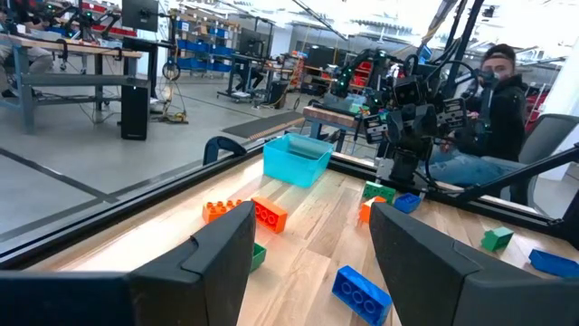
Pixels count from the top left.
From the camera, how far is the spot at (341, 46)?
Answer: 488 cm.
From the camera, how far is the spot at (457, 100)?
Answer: 54 cm.
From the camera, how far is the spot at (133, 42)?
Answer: 359 cm.
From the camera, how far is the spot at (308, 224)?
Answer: 49 cm.
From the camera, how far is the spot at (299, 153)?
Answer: 80 cm.
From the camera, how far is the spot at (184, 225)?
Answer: 42 cm.
